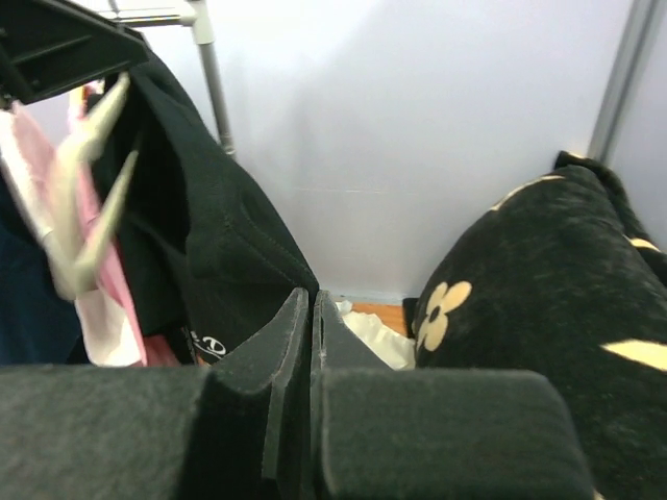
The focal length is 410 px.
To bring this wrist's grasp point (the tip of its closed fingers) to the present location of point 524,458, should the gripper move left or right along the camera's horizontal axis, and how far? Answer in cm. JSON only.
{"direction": "right", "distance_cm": 2.1}

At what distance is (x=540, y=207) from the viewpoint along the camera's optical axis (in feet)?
1.713

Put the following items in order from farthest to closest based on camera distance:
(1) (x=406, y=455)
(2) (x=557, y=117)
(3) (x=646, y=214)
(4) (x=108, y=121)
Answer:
(2) (x=557, y=117) → (3) (x=646, y=214) → (4) (x=108, y=121) → (1) (x=406, y=455)

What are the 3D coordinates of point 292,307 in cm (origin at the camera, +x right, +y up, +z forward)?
(-1.2, -1.8, 12.2)

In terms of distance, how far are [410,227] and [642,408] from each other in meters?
0.549

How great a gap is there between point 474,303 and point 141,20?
0.515m

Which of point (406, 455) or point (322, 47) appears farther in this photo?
point (322, 47)

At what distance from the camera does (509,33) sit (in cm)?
59.7

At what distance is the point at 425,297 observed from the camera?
1.954 feet

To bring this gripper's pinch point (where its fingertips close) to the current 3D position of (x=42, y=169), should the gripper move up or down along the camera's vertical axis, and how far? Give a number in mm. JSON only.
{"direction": "up", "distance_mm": 104}

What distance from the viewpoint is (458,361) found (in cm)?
41.0

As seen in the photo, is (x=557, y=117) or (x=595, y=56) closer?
(x=595, y=56)

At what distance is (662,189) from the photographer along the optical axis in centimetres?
50.6

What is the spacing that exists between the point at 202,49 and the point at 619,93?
1.945ft

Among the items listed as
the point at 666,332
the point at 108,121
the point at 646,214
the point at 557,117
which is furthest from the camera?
the point at 557,117

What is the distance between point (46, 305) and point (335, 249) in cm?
53.6

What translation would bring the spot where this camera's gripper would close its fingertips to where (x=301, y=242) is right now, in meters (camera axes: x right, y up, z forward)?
(-0.054, 0.031, 0.706)

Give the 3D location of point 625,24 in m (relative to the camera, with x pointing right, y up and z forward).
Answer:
(0.411, 0.311, 0.560)

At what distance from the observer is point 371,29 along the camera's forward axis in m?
0.629

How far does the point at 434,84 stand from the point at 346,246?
34.8cm

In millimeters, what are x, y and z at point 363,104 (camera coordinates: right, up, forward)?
(55, 243, 690)

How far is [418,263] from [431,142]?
24.9 cm

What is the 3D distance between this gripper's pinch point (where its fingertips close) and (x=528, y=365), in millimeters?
262

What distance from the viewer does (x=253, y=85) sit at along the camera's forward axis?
0.707 meters

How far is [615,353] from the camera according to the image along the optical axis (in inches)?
11.94

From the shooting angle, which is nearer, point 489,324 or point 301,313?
point 301,313

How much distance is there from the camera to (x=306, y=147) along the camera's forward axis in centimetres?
74.6
